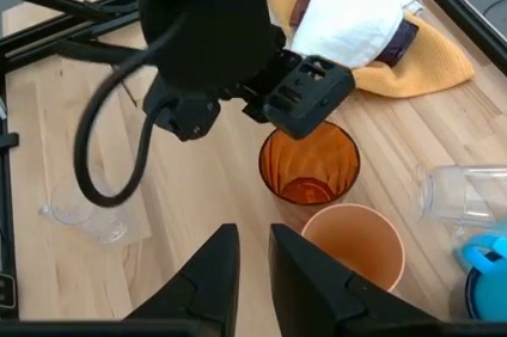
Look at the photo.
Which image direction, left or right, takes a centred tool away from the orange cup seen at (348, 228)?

left

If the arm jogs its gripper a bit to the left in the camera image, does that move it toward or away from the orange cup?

away from

